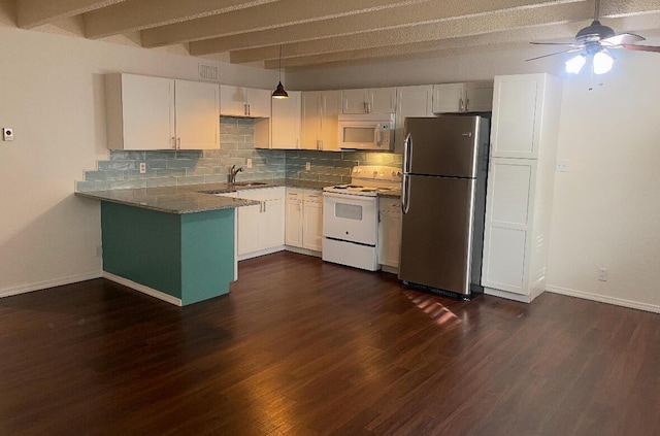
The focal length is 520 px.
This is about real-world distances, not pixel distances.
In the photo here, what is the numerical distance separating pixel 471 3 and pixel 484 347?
250 centimetres

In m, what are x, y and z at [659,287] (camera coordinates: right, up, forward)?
(2.98, -0.63, 4.74)

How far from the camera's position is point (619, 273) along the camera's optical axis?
4.93 metres

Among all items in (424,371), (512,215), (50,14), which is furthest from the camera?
(512,215)

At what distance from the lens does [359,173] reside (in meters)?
6.52

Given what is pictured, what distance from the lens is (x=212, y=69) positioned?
632 cm

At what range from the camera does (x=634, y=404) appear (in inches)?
123

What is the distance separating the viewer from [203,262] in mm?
4773

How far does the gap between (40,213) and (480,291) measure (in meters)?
4.36

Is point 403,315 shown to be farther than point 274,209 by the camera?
No

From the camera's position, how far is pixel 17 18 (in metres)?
4.56

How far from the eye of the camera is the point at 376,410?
2986 millimetres

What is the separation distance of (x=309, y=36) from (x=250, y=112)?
187 cm

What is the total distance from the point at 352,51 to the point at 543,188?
2.58 meters

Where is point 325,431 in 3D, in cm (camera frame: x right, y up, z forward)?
(-2, -113, 276)

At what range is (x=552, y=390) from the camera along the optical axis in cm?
327

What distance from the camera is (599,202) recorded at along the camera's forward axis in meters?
4.96

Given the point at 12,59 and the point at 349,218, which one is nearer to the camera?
the point at 12,59

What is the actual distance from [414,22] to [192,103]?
2.75m

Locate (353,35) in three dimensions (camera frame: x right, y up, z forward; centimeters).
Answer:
(23, 185, 529)

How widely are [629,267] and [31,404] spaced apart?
16.1 ft

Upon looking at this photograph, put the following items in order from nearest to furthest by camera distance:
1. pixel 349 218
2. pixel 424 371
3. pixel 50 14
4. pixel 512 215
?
1. pixel 424 371
2. pixel 50 14
3. pixel 512 215
4. pixel 349 218

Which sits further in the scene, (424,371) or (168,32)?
(168,32)
